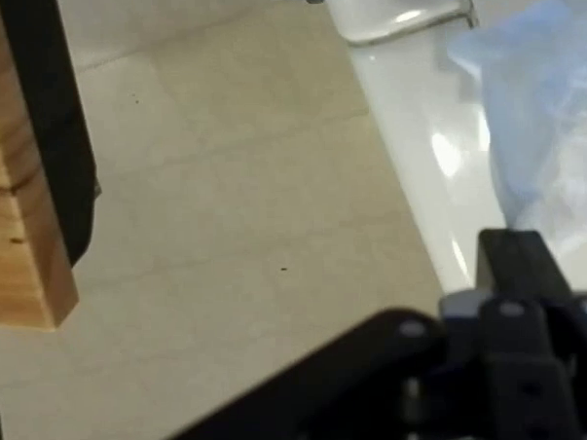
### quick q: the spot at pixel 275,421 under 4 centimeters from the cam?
No

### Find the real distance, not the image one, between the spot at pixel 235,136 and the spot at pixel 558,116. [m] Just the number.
1.214

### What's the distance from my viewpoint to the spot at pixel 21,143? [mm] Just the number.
402

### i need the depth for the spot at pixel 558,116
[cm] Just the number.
16.4

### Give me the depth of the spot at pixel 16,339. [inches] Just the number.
71.5

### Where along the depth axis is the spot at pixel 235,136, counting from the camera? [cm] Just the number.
135.9

